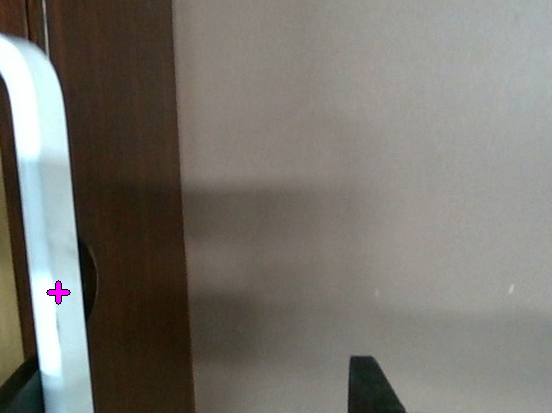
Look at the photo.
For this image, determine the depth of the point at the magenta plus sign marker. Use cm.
13.0
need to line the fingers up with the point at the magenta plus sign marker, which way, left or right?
left
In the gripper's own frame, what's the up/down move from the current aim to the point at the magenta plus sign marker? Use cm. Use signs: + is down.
-4.0
